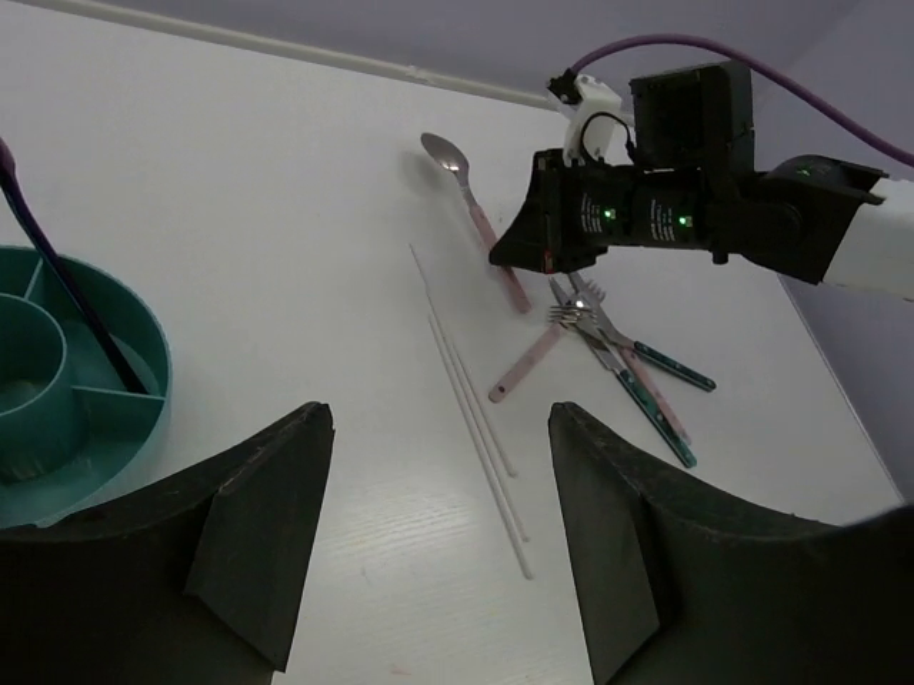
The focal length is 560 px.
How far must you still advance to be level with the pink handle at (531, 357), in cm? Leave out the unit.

23.5

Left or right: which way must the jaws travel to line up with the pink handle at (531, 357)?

right

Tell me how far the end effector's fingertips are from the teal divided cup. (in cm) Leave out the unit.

20.6

